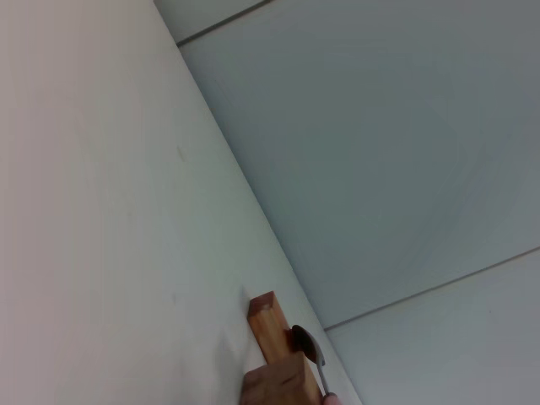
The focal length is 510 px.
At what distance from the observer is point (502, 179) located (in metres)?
0.584

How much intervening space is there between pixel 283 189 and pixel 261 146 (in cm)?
5.8

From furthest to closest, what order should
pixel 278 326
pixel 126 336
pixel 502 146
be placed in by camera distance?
pixel 502 146 > pixel 278 326 > pixel 126 336

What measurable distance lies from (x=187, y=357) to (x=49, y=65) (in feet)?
0.360

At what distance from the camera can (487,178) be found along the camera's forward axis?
1.911 feet

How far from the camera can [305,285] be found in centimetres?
63.3

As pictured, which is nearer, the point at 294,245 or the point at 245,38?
the point at 245,38

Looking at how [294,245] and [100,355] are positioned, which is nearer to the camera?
[100,355]

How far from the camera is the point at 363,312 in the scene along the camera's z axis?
0.665 meters

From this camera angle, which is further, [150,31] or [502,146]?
[502,146]

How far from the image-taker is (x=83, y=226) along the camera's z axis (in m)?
0.147

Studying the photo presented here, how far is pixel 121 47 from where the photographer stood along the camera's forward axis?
10.86 inches

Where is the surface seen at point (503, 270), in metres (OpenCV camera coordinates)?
(0.300, 0.082, 0.651)

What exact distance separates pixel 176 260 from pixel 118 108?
0.071 meters

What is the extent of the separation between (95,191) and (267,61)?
1.184 feet

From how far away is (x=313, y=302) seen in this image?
2.124 ft

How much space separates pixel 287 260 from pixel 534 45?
0.337 m

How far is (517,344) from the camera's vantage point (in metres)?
0.724

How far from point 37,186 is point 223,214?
217mm

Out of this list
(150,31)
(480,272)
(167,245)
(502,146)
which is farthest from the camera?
(480,272)

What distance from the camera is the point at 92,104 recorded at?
0.196m

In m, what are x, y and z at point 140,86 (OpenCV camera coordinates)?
(-0.067, -0.064, 0.280)

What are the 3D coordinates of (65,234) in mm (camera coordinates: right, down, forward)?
(-52, 8, 136)
